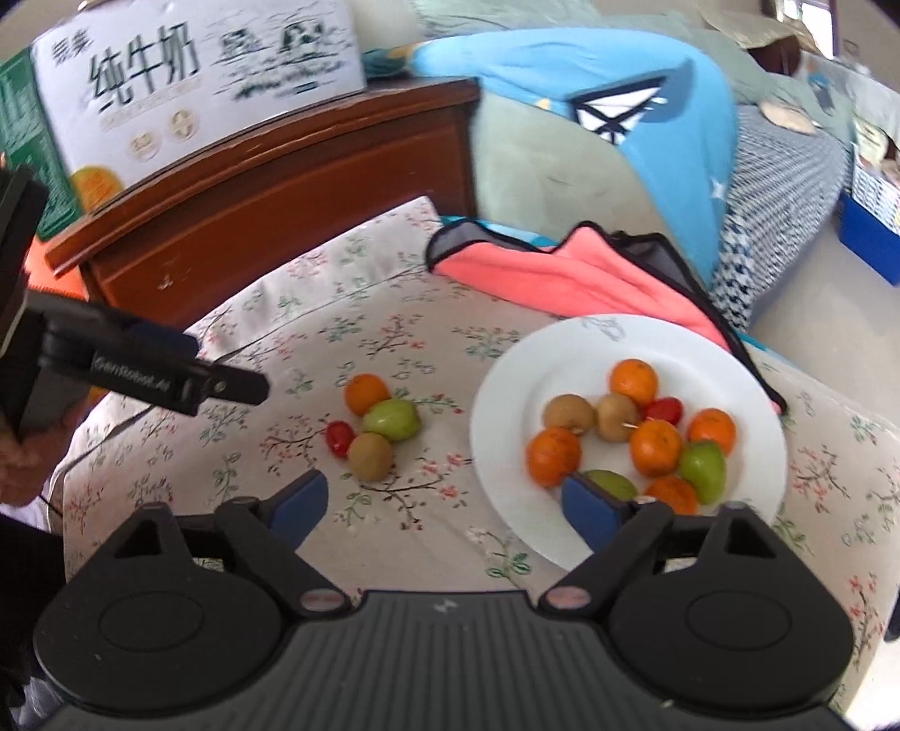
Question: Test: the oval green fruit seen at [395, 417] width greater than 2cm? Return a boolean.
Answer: True

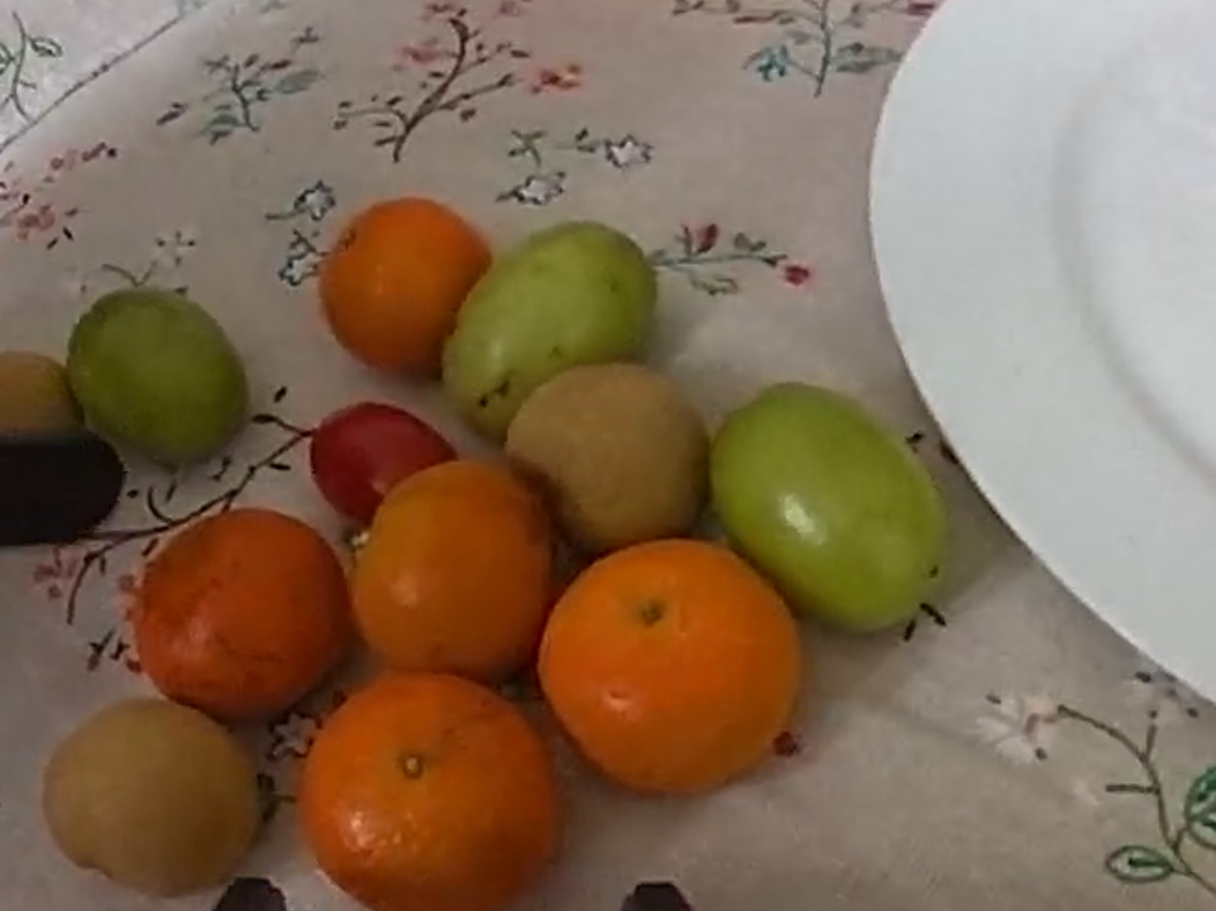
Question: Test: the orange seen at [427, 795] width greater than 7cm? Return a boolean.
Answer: False

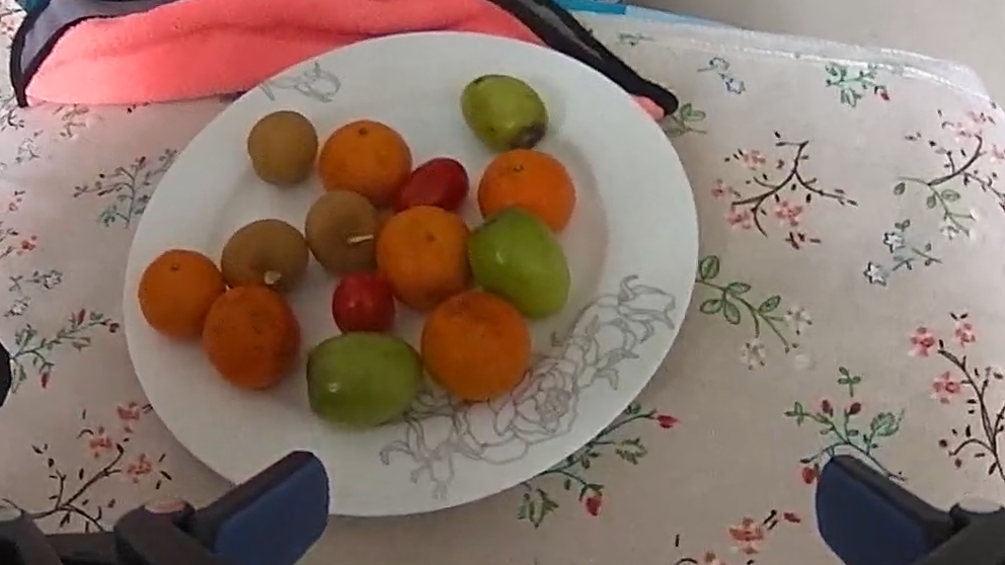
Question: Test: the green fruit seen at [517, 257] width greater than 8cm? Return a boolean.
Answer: False

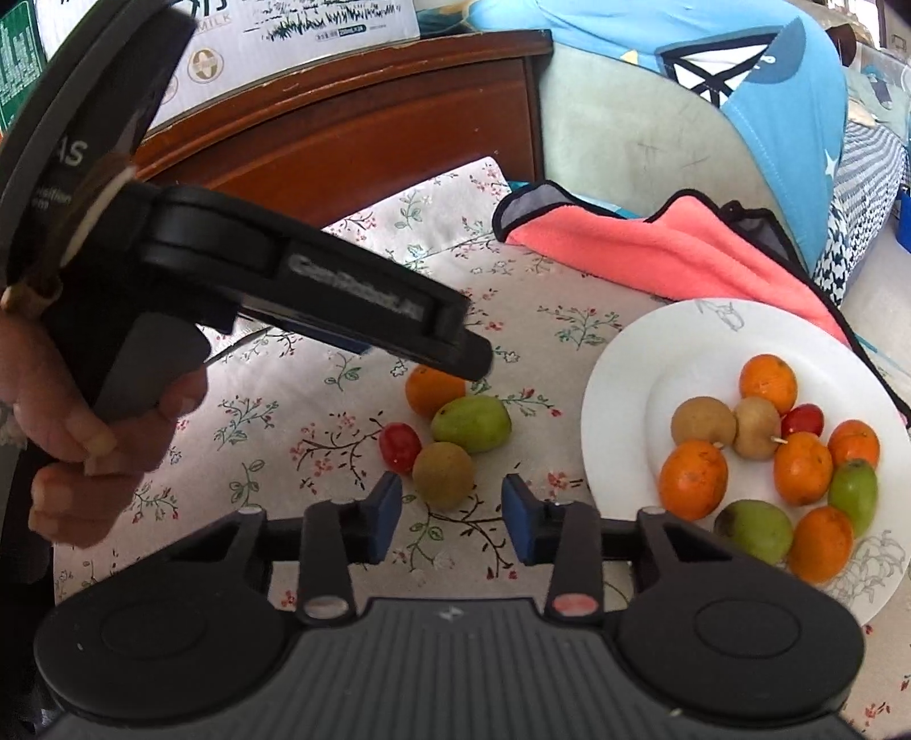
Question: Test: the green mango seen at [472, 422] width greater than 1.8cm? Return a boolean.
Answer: True

